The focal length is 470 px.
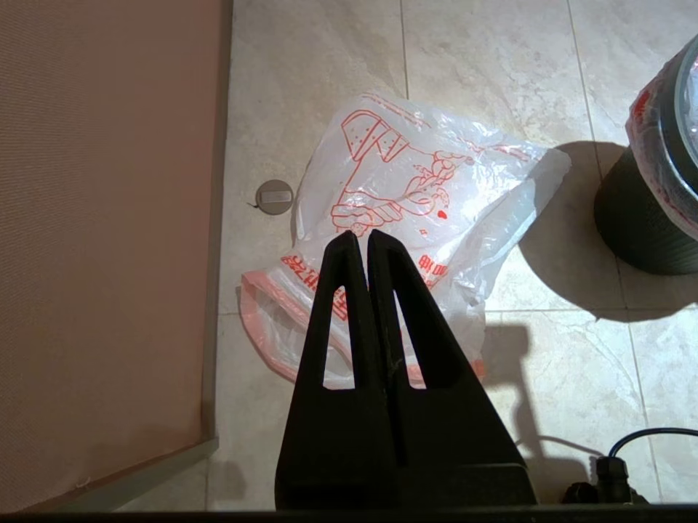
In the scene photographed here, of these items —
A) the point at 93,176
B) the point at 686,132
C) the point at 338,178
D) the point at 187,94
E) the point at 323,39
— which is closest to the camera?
the point at 93,176

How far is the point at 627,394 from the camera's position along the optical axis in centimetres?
69.1

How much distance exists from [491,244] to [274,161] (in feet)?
1.15

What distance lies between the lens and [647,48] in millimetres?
888

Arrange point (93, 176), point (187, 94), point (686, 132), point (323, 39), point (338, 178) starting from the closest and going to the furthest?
point (93, 176)
point (686, 132)
point (187, 94)
point (338, 178)
point (323, 39)

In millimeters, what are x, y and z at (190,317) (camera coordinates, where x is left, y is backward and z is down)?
(189, -552, 66)

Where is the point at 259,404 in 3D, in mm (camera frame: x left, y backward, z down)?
(125, -640, 195)

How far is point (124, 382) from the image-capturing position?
388 millimetres

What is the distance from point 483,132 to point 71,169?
62.7cm

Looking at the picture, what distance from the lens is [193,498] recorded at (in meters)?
0.60

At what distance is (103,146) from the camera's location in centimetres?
36.3

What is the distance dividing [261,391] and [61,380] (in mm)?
360

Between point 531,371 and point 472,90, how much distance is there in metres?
0.47

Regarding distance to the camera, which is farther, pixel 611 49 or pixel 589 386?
pixel 611 49

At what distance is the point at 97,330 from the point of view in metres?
0.35

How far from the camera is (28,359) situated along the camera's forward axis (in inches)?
10.84

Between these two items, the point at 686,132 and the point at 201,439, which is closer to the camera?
the point at 686,132

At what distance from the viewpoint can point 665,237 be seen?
0.62 meters

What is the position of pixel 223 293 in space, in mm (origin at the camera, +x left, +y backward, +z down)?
(182, -671, 45)

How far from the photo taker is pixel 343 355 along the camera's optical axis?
61.9 cm

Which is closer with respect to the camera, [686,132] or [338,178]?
[686,132]

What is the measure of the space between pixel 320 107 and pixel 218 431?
52.6 centimetres

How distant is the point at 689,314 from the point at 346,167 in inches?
21.90
